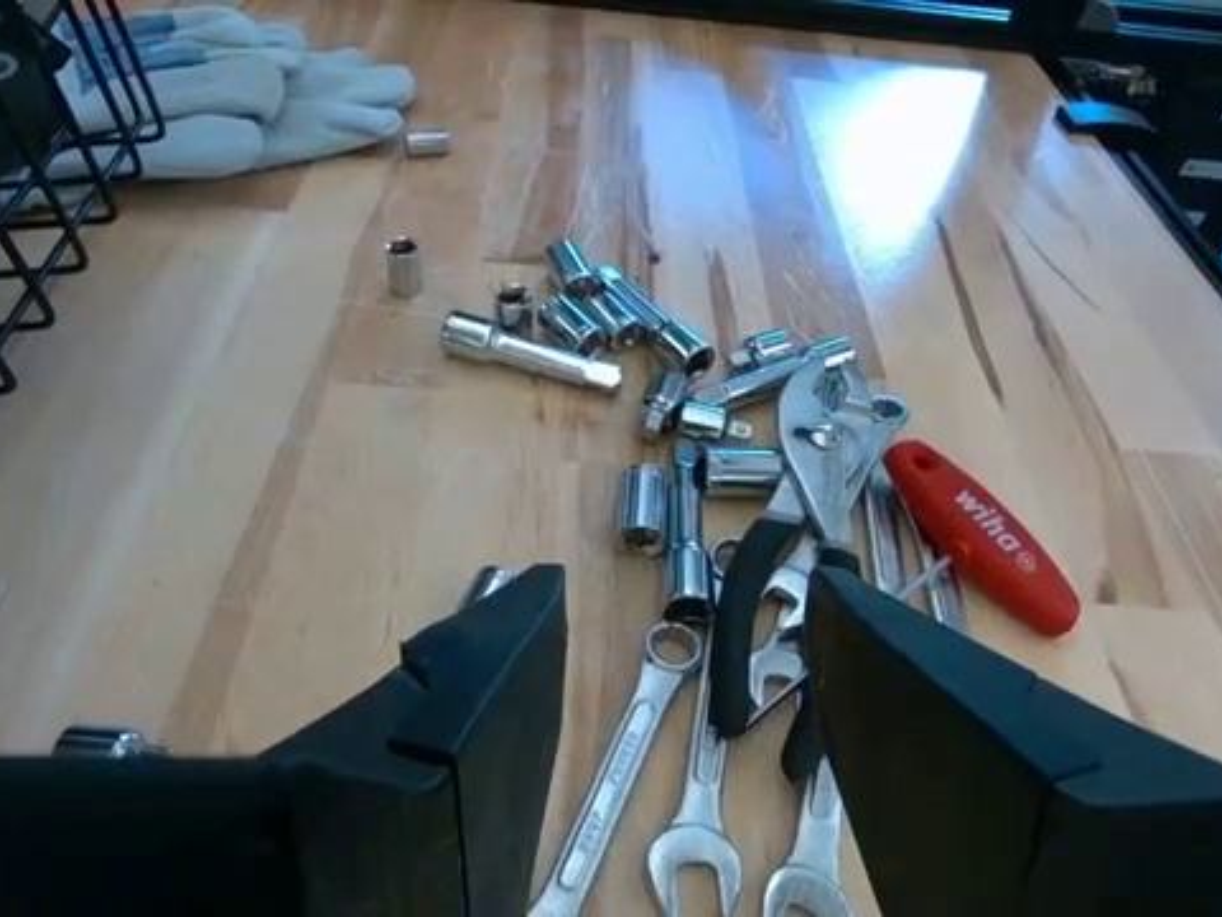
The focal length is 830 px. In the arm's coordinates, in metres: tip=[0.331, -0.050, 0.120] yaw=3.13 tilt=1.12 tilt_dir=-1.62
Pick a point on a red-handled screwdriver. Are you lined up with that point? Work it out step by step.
Red-handled screwdriver: pixel (989, 538)
Spot straight below the gripper: (587, 906)
Gap right in the picture ≈ 0.127 m
Gap up in the picture ≈ 0.104 m
Picture right, in the arm's axes = (cos(yaw), sin(yaw)) = (cos(3.13), sin(3.13)) = (-1.000, 0.012)
Picture up, in the arm's axes = (-sin(yaw), cos(yaw)) = (-0.012, -1.000)
Move = gap right × picture right + gap up × picture up = 0.127 × (-1.000, 0.012) + 0.104 × (-0.012, -1.000) = (-0.128, -0.102) m
New position = tip + move = (0.331, -0.050) + (-0.128, -0.102) = (0.203, -0.152) m
Length of the move = √((-0.128)² + (-0.102)²) = 0.164 m
Lined up (within 0.02 m)? 0.164 ≥ 0.02, so no
